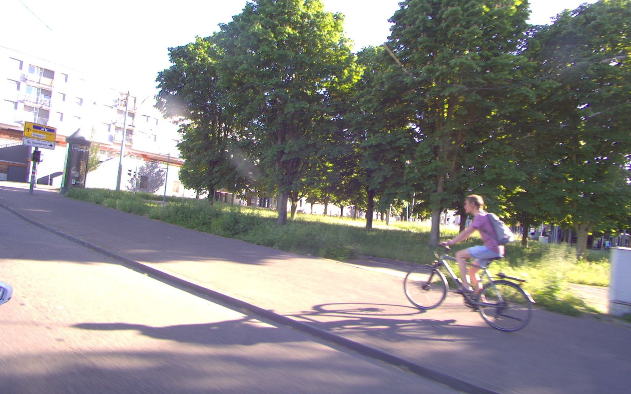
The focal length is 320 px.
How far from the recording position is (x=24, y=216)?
1133cm

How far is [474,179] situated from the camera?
54.6 ft

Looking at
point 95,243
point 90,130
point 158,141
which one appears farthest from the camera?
point 158,141

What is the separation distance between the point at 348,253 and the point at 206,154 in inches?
596

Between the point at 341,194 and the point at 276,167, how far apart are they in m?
7.72

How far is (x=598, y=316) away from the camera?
6062 millimetres

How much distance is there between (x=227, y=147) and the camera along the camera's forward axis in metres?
20.4

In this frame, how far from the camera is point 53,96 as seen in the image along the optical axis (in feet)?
155

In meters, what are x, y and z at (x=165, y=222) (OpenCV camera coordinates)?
(-6.38, 0.69, 13.67)

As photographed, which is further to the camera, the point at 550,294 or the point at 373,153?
the point at 373,153

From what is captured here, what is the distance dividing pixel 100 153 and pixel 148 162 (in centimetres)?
791

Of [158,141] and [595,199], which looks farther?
[158,141]

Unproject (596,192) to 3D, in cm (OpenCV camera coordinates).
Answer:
(1310, -58, 1517)

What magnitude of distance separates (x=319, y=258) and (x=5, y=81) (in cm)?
5767

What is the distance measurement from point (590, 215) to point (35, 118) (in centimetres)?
6383

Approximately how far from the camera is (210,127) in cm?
2265

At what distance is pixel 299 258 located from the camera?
340 inches

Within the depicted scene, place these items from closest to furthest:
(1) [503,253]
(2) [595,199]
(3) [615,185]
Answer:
(1) [503,253]
(3) [615,185]
(2) [595,199]

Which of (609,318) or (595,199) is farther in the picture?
(595,199)

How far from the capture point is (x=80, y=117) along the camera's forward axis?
50.1m

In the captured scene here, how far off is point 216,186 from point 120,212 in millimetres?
8492

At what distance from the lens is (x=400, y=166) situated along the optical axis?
18758mm

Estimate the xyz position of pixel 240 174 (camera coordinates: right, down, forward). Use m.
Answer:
(-5.28, -2.08, 22.23)
